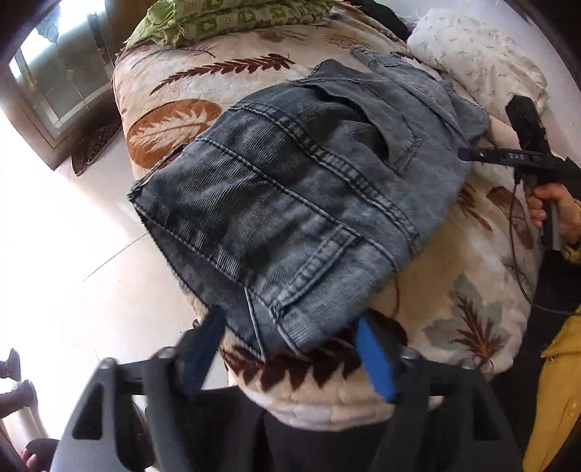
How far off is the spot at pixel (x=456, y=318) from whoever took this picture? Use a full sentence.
The estimated depth of the spot at pixel (x=456, y=318) from the camera is 15.6 centimeters.
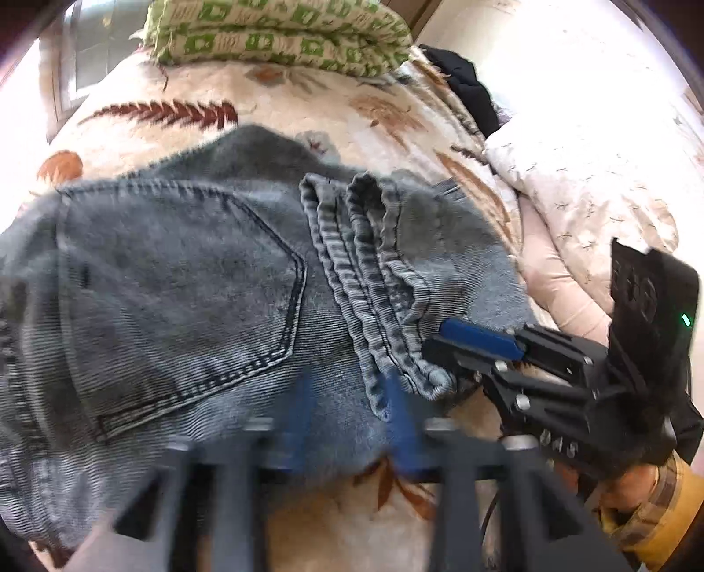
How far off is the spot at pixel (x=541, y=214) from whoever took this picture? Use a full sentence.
The estimated depth of the spot at pixel (x=541, y=214) from the camera is 33.6 centimeters.
